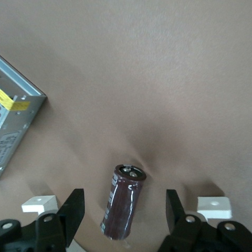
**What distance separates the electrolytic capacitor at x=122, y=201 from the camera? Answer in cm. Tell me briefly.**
From where the picture was taken, the electrolytic capacitor at x=122, y=201 is about 16.6cm away.

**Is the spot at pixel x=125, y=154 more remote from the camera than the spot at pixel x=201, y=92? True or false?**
true

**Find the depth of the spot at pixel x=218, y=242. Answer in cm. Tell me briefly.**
Looking through the camera, the spot at pixel x=218, y=242 is about 9.8cm away.

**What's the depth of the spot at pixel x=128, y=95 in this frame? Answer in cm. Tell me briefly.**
The depth of the spot at pixel x=128, y=95 is 18.5cm.

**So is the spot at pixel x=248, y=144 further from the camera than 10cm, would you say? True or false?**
true

